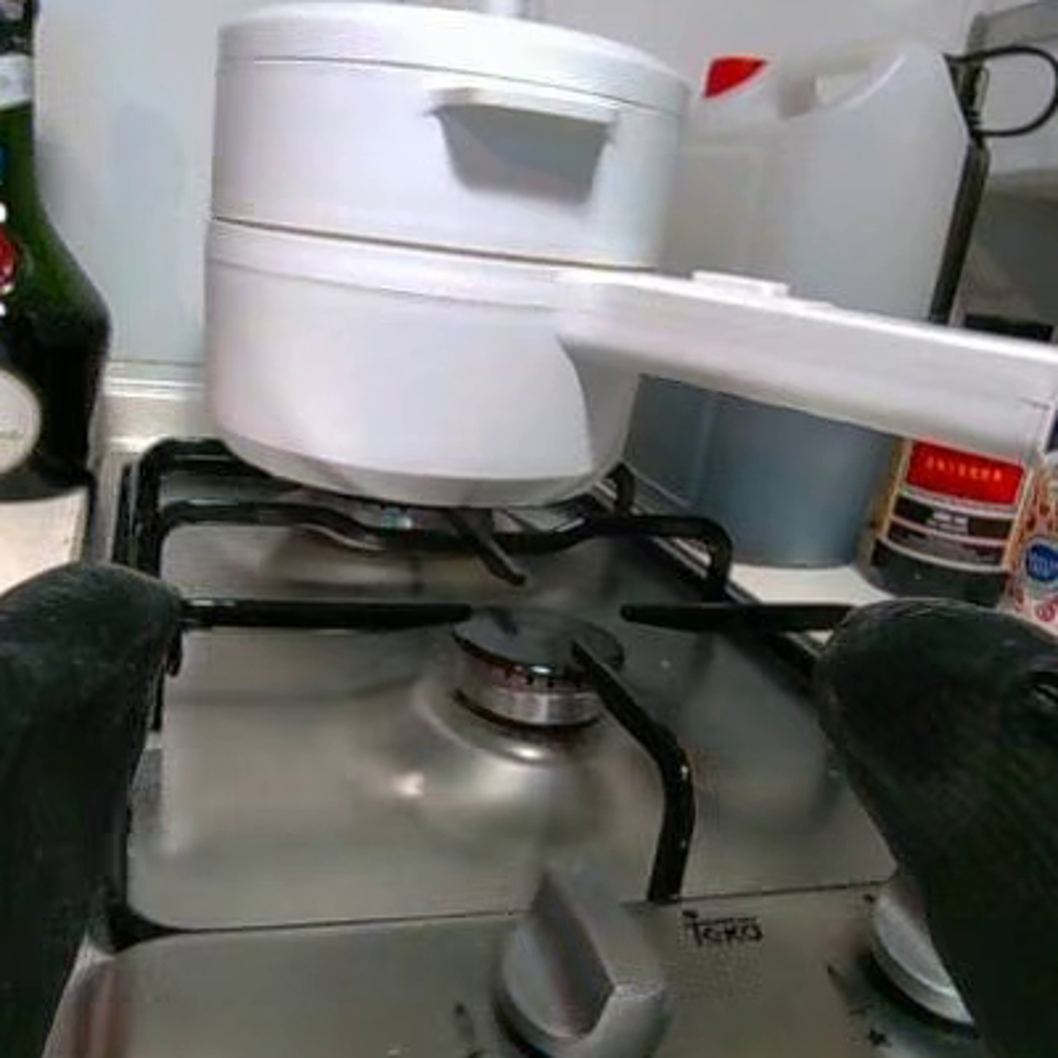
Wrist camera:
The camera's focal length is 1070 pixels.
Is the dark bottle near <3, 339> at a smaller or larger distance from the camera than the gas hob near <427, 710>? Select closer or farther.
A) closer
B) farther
B) farther
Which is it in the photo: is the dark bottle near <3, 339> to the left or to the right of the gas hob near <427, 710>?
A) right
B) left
B) left
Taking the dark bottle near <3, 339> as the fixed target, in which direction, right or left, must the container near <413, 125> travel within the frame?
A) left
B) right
A) left
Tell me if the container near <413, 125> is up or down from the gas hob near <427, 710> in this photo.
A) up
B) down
A) up
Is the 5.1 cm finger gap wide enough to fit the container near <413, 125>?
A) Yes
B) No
B) No
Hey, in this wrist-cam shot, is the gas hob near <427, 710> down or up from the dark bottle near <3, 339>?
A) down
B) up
A) down
